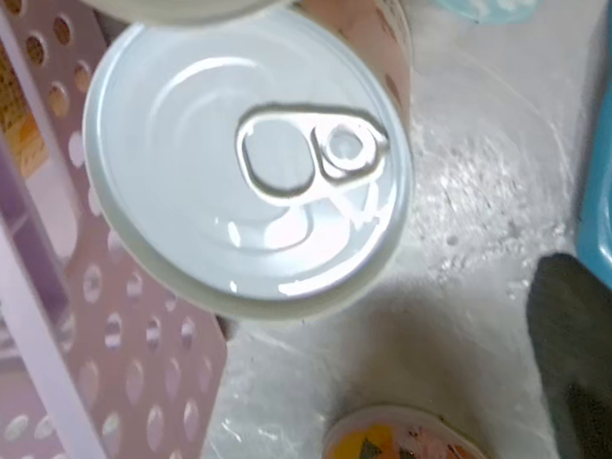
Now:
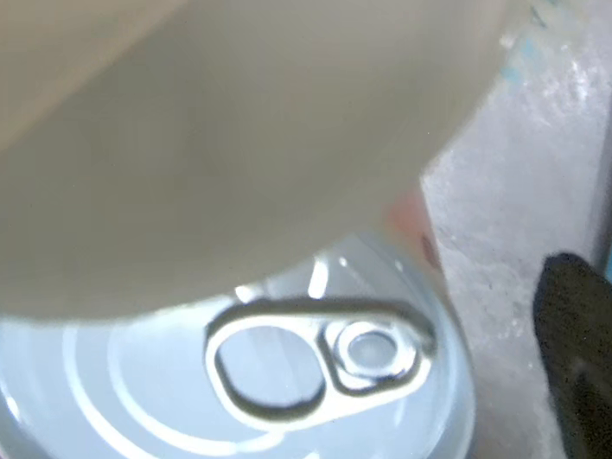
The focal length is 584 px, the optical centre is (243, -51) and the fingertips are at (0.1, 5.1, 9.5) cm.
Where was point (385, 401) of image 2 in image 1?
[352, 188]
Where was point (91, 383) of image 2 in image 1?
[158, 145]
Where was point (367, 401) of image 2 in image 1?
[341, 187]
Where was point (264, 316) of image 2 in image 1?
[276, 114]
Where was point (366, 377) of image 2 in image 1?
[342, 169]
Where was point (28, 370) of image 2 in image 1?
[122, 118]
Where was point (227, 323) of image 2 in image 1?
[252, 117]
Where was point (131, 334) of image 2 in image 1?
[196, 108]
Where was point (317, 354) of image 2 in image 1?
[311, 149]
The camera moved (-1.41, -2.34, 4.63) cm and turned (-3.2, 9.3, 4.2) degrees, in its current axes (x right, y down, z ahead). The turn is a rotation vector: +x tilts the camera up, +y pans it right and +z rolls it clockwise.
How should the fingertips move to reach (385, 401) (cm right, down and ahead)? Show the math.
Same point in image 1: (352, 188)
Lens distortion: small
Without the rotation = (352, 188) rotated by (3.2, -9.3, -4.2) degrees = (270, 142)
Parallax in y = 142 - 401 = -259 px
Pixels from centre = 142 - (-51) = 193 px
Depth = (focal length · move down - pixels from centre · move ahead) / parallax = (584 · (-2.34) - 193 · 4.63) / (-259) = (-1366.56 - 893.59) / (-259) = -2260.15 / (-259) = 8.7 cm
Right of the camera ≈ 2.1 cm
Down from the camera ≈ 6.3 cm
From the fingertips = (right, down, depth) - fingertips = (2.1, 6.3, 8.7) - (0.1, 5.1, 9.5) = (2.0, 1.2, -0.8) cm
Between the fingers? maybe
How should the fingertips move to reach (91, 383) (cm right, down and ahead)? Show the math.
Same point in image 1: (158, 145)
Lens distortion: small
Without the rotation = (158, 145) rotated by (3.2, -9.3, -4.2) degrees = (74, 125)
Parallax in y = 125 - 383 = -258 px
Pixels from centre = 125 - (-51) = 176 px
Depth = (focal length · move down - pixels from centre · move ahead) / parallax = (584 · (-2.34) - 176 · 4.63) / (-258) = (-1366.56 - 814.88) / (-258) = -2181.44 / (-258) = 8.5 cm
Right of the camera ≈ -2.2 cm
Down from the camera ≈ 5.9 cm
From the fingertips = (right, down, depth) - fingertips = (-2.2, 5.9, 8.5) - (0.1, 5.1, 9.5) = (-2.3, 0.8, -1.0) cm
Between the fingers? maybe
